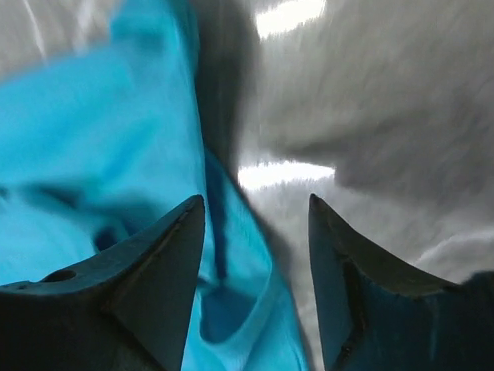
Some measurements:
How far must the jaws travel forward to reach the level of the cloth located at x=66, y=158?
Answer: To be level with the cloth located at x=66, y=158, the gripper must still advance 0.039 metres.
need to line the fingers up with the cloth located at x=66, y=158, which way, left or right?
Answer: Measured against the claw, the cloth located at x=66, y=158 lies left.
